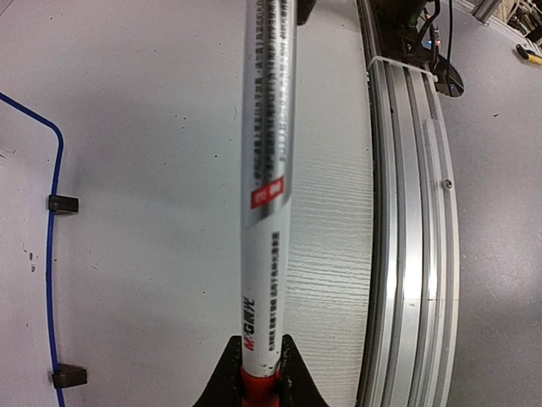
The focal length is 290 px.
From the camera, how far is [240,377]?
0.069m

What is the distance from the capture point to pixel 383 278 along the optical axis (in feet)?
0.782

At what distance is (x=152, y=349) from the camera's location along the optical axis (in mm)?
208

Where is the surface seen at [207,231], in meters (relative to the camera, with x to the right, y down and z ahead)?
(-0.049, 0.029, 0.246)

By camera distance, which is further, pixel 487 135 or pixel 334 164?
pixel 487 135

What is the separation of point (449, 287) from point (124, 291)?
30.4 cm

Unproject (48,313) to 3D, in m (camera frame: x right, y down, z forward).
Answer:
(-0.183, 0.098, 0.185)

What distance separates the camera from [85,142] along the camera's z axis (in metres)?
0.262

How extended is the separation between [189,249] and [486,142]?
38.3 cm

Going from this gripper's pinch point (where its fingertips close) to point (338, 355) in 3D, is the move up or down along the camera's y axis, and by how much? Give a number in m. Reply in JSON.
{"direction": "down", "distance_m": 0.085}

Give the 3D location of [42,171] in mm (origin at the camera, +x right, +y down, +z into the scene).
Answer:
(-202, -24, 210)

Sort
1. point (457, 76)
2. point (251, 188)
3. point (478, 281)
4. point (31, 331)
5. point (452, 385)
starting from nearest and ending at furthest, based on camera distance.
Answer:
point (251, 188)
point (31, 331)
point (452, 385)
point (478, 281)
point (457, 76)

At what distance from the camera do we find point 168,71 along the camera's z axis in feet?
0.984

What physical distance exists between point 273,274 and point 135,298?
21.0 centimetres

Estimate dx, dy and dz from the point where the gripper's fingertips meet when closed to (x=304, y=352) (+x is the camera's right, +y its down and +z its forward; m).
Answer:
(0.034, 0.079, 0.126)

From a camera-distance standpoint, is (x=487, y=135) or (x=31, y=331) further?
(x=487, y=135)

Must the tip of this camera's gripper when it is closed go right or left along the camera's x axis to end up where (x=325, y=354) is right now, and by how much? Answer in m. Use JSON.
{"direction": "right", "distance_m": 0.053}

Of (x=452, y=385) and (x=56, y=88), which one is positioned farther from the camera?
(x=56, y=88)

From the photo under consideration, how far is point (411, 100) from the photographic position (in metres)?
0.308

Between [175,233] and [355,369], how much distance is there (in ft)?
0.658

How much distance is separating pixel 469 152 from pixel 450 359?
239mm

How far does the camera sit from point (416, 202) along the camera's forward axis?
10.30 inches

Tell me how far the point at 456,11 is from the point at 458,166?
1.369 ft

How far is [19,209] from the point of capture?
18.1 cm

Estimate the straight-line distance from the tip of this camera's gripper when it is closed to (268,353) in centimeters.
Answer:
3.5

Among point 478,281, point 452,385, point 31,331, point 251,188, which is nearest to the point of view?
point 251,188

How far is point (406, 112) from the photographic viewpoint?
29.9 centimetres
